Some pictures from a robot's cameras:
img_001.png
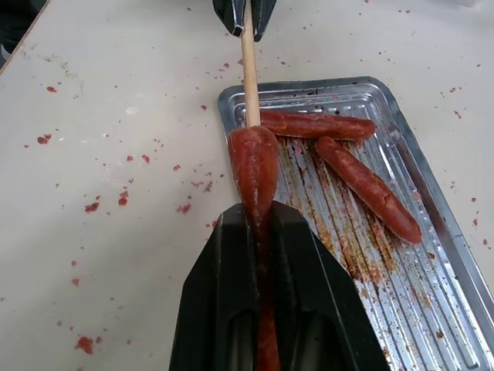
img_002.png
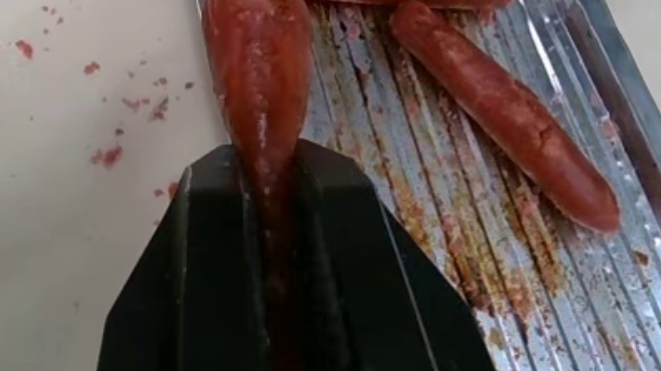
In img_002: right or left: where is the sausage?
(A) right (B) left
(A) right
